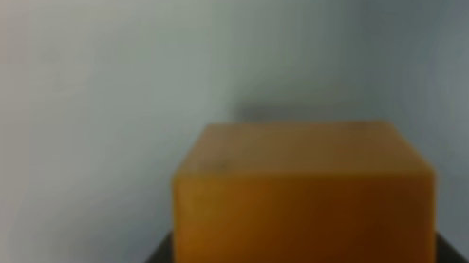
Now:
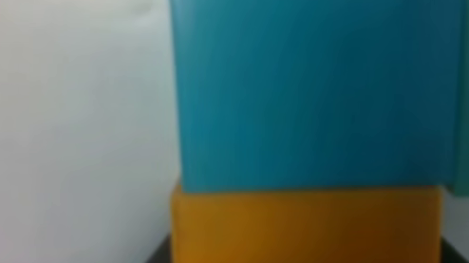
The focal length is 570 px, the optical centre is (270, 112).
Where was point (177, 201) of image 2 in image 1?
moved
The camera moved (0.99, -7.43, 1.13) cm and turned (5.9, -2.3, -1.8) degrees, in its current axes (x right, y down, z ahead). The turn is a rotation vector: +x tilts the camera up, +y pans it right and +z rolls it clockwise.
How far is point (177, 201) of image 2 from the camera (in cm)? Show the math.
Same point in image 1: it moved, so can't triangulate
Depth by eye ≈ 9.3 cm
